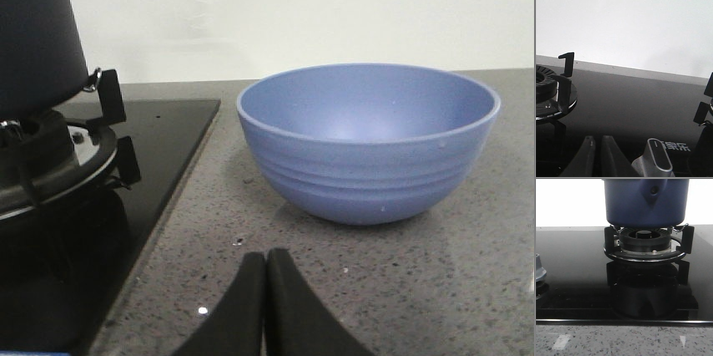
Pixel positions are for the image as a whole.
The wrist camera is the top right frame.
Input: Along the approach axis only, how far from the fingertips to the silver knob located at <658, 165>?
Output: The silver knob located at <658, 165>: 1.7 inches.
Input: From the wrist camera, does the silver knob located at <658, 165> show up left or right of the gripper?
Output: From what I can see, right.
